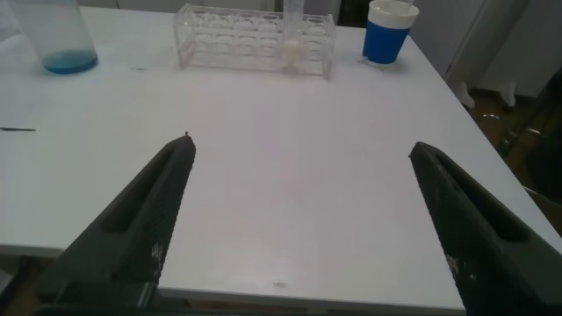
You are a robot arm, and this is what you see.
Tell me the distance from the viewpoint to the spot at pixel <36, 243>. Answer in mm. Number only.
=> 231
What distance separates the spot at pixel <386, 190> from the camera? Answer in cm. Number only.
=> 29.2
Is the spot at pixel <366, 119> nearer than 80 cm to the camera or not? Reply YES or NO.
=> YES
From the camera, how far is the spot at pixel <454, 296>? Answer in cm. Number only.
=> 21.9
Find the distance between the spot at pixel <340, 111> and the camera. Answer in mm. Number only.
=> 389
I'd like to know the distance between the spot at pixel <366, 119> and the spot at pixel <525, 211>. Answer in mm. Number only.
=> 193
